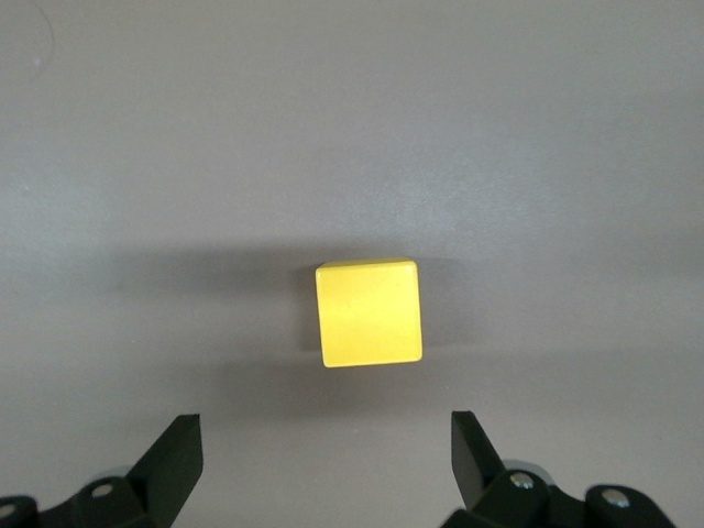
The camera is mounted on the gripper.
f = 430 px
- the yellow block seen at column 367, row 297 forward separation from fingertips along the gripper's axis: 41 mm
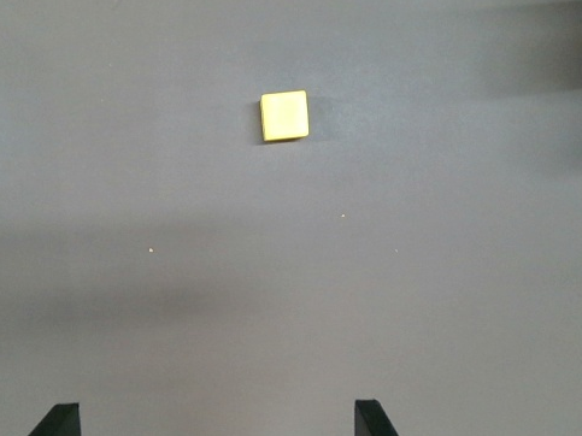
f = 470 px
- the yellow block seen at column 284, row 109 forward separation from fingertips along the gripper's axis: 372 mm
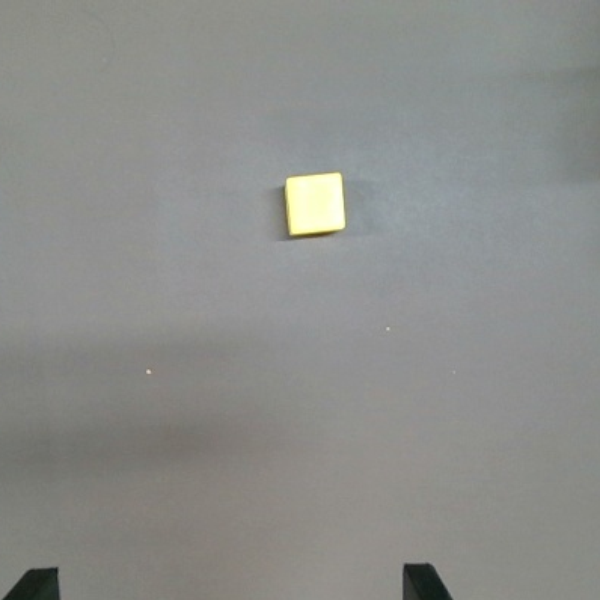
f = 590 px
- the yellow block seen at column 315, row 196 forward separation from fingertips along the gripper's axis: 374 mm
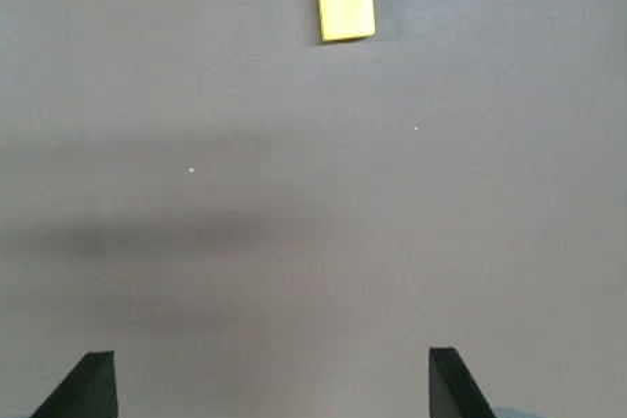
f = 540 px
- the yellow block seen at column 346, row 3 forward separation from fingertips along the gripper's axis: 358 mm
